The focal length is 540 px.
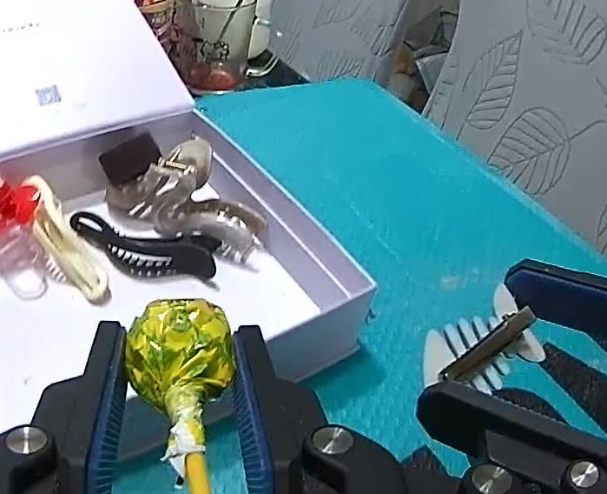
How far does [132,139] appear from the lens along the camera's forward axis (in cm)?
36.1

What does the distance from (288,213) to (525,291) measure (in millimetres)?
203

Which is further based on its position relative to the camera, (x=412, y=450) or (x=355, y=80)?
(x=355, y=80)

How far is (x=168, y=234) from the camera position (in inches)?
14.76

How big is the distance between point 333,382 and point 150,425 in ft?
0.38

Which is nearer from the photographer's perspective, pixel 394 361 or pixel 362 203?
pixel 394 361

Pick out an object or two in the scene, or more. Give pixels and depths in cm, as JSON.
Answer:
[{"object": "lollipop", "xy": [178, 351], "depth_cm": 10.3}, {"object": "teal mat", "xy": [393, 203], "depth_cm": 44.9}]

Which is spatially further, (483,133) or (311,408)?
(483,133)

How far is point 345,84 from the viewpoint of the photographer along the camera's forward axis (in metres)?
0.58

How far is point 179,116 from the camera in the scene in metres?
0.41

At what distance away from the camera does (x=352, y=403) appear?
0.30 m

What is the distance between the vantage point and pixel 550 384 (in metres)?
0.33

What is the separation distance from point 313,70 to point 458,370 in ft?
2.61

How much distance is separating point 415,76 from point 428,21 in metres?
0.29

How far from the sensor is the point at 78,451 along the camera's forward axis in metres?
0.07

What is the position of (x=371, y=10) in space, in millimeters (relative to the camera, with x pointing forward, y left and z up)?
(778, -121, 362)

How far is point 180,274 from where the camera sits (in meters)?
0.35

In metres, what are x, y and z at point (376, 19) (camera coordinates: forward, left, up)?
(0.770, -0.126, 0.343)
